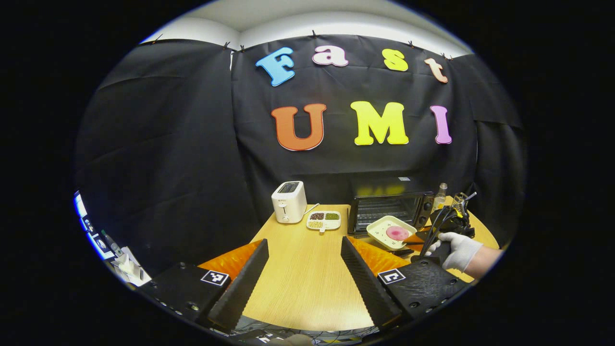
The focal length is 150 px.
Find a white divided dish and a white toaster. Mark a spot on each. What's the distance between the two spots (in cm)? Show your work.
White divided dish: pixel (319, 224), depth ≈ 62.3 cm
White toaster: pixel (289, 201), depth ≈ 62.8 cm
Offset across the image ≈ 16.9 cm
Depth offset = 62.8 - 62.3 = 0.5 cm
Distance = sqrt(offset across the image^2 + depth offset^2) = sqrt(16.9^2 + 0.5^2) = 16.9 cm
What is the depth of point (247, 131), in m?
0.795
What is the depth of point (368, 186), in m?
0.568
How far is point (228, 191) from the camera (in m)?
0.773
